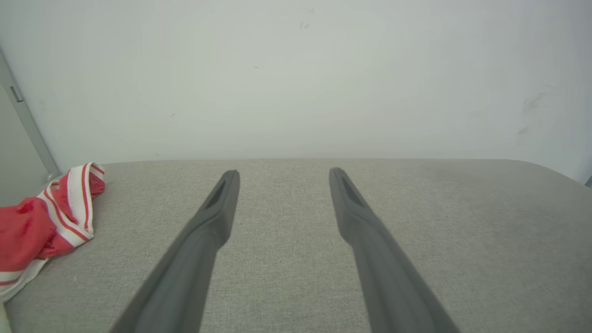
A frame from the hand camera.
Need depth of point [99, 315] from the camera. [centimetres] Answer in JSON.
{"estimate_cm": 18.9}
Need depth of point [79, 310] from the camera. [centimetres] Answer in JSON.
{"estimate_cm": 19.1}
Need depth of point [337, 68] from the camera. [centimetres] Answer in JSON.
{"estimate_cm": 54.4}
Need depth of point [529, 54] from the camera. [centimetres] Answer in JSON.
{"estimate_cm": 58.4}
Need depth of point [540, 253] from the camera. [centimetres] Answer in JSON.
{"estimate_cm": 26.6}
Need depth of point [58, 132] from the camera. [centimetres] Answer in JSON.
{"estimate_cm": 54.5}
